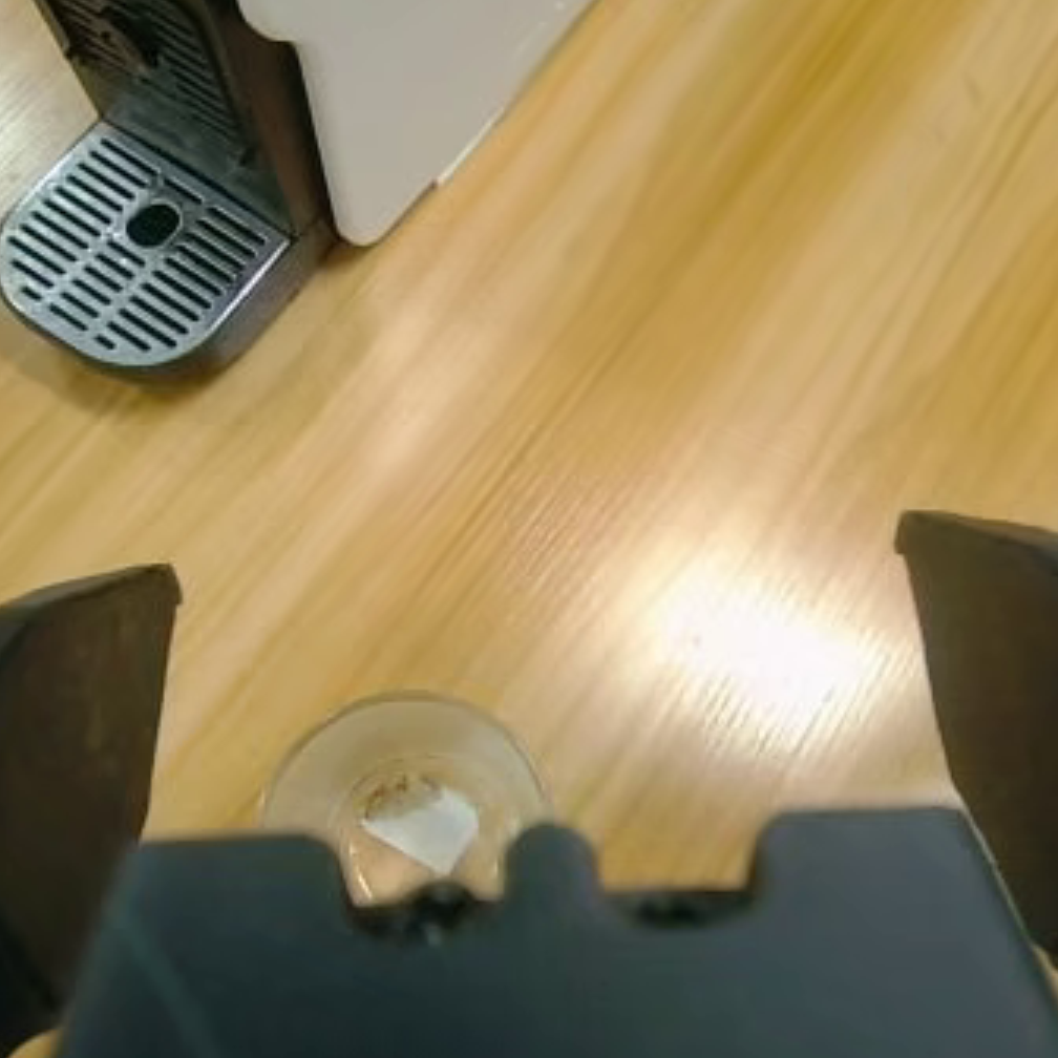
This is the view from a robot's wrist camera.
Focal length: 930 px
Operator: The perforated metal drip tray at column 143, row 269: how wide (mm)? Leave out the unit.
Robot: 89
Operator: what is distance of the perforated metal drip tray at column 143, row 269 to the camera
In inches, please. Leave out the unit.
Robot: 12.4
